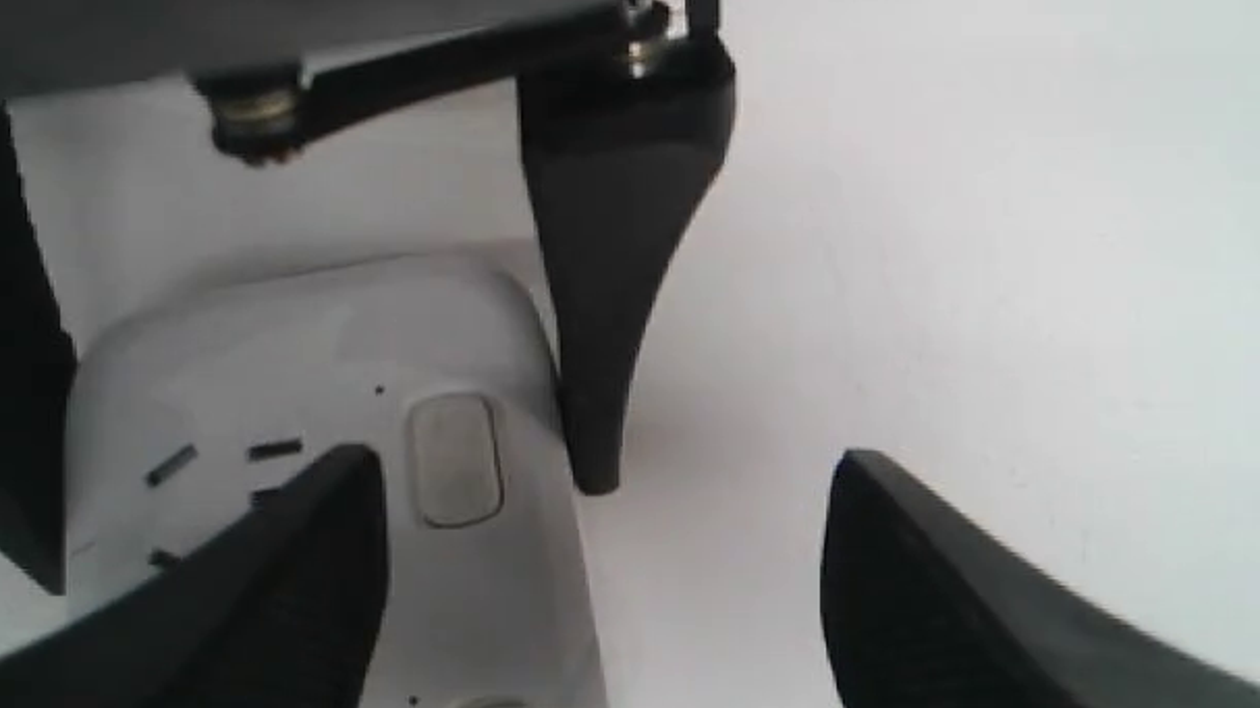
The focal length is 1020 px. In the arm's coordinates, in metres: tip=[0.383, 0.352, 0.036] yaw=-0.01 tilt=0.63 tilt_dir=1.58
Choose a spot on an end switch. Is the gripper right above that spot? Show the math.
End switch: at (455, 461)
Spot straight below the gripper: (603, 575)
Error right in the picture ≈ -0.022 m
Error up in the picture ≈ 0.016 m
Picture right, in the arm's axes = (cos(yaw), sin(yaw)) = (cos(-0.01), sin(-0.01)) = (1.000, -0.010)
Picture up, in the arm's axes = (-sin(yaw), cos(yaw)) = (0.010, 1.000)
Move = error right * picture right + error up * picture up = -0.022 * (1.000, -0.010) + 0.016 * (0.010, 1.000) = (-0.022, 0.016) m
Goal = tip + move = (0.383, 0.352) + (-0.022, 0.016) = (0.361, 0.368) m
Distance to move = sqrt((-0.022)^2 + 0.016^2) = 0.027 m
Lined up (within 0.02 m)? 0.027 >= 0.02, so no
